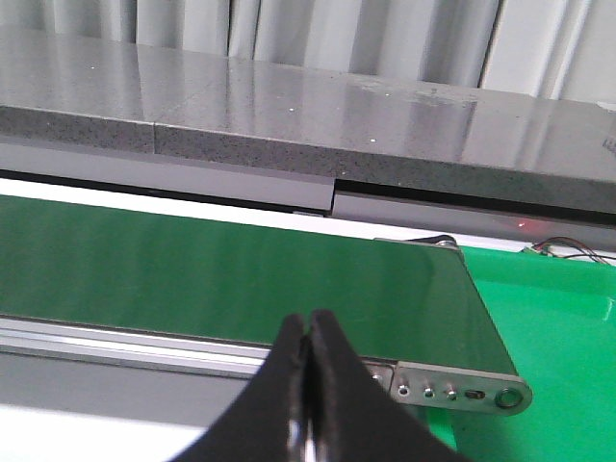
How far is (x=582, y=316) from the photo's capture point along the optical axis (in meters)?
0.475

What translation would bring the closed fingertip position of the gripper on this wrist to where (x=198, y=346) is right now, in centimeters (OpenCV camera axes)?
(-6.5, 4.2, 16.1)

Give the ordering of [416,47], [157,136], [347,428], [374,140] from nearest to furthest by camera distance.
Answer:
[347,428] → [157,136] → [374,140] → [416,47]

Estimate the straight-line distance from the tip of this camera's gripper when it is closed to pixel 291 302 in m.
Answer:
0.203

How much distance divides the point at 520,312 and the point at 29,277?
422 mm

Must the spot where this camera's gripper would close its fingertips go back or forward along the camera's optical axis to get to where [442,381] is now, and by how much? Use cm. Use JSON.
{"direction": "forward", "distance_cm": 15.8}

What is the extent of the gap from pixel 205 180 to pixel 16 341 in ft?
1.109

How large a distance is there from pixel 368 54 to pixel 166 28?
46.2 centimetres

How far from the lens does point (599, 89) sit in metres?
1.108

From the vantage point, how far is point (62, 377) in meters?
0.321

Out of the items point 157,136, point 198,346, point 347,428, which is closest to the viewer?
point 347,428

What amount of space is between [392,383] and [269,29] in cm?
93.7

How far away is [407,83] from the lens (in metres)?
1.045

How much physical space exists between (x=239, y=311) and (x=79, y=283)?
4.20 inches

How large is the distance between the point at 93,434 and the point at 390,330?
19.3 cm

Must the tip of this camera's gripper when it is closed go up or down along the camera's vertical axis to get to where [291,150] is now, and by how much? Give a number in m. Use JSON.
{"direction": "up", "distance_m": 0.114}

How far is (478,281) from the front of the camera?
0.498 meters

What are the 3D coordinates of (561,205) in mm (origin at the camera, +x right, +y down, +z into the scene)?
(309, -17, 575)

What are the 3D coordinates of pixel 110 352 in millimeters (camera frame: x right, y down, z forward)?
(-115, 79, 282)

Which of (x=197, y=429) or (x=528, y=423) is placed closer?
(x=197, y=429)

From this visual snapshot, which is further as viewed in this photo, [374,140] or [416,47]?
[416,47]

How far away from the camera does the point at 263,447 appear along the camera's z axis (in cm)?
6.3

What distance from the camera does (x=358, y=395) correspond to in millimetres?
77

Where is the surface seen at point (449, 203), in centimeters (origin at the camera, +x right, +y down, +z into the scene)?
(18.5, -2.1, 60.5)

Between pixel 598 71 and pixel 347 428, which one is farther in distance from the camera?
pixel 598 71

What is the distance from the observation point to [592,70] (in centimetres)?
109.0

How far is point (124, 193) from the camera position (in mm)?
592
